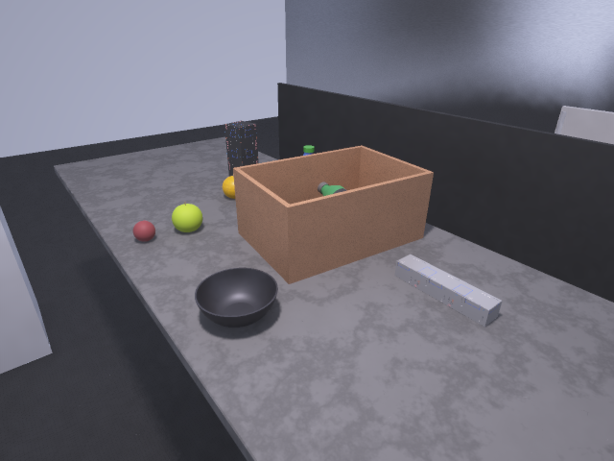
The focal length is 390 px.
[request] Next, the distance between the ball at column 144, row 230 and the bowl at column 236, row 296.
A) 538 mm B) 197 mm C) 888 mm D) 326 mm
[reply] D) 326 mm
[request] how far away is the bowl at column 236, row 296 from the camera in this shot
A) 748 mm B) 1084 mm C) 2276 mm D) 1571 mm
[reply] A) 748 mm
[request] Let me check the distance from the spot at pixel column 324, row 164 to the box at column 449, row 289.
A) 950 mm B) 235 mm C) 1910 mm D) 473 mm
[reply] D) 473 mm
